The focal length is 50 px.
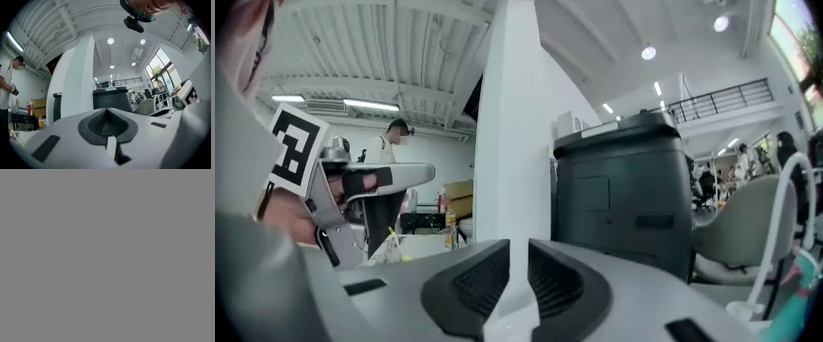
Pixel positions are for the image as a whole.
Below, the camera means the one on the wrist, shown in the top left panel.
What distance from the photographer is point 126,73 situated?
20.379ft

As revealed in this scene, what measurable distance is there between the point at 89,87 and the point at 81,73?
17.3cm

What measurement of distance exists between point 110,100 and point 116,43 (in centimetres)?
503.8

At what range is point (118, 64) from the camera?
619.1 centimetres

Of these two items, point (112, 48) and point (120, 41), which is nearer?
point (120, 41)

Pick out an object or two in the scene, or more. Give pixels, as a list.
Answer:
- person (6, 88)

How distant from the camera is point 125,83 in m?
5.982

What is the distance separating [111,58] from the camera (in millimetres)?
5255

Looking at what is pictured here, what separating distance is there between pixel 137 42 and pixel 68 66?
5.848 m

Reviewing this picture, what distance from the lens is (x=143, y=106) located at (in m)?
0.593

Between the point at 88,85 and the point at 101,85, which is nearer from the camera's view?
the point at 88,85

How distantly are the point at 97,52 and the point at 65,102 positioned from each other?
5397 millimetres

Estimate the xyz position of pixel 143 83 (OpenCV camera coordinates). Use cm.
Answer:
(491.0, -14.7, 555.7)

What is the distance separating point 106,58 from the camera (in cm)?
524.7

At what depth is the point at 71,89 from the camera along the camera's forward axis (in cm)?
34.4

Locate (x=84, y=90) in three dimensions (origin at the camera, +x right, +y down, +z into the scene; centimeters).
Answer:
(-16.8, 4.9, 37.6)

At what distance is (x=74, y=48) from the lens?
1.221 metres

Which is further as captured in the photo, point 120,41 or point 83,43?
point 120,41
